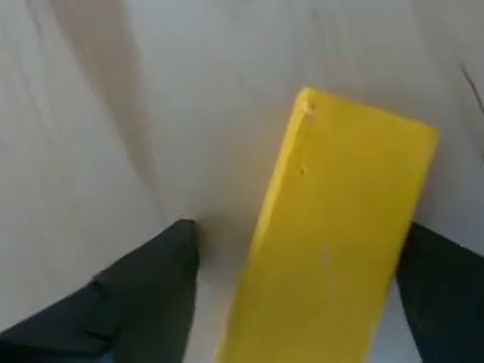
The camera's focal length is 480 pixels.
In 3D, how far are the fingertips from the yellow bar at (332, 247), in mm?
I'd put it at 19 mm.
